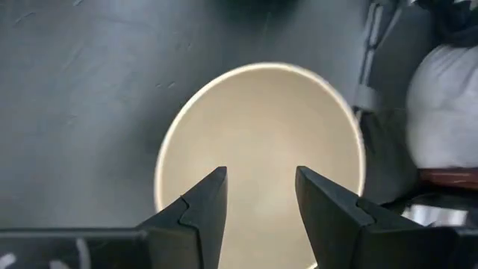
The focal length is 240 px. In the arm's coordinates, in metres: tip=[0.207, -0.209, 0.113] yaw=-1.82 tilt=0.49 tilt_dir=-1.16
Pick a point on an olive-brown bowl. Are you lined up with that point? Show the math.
Olive-brown bowl: pixel (261, 161)
Spot straight below the gripper: (205, 153)
Error right in the picture ≈ 0.055 m
Error up in the picture ≈ -0.010 m
Picture right, in the arm's axes = (cos(yaw), sin(yaw)) = (cos(-1.82), sin(-1.82)) = (-0.247, -0.969)
Picture up, in the arm's axes = (-sin(yaw), cos(yaw)) = (0.969, -0.247)
Move = error right × picture right + error up × picture up = 0.055 × (-0.247, -0.969) + (-0.010) × (0.969, -0.247) = (-0.023, -0.051) m
Target = tip + move = (0.207, -0.209) + (-0.023, -0.051) = (0.184, -0.260) m
Distance to move = √((-0.023)² + (-0.051)²) = 0.056 m
Lined up (within 0.02 m)? 0.056 ≥ 0.02, so no
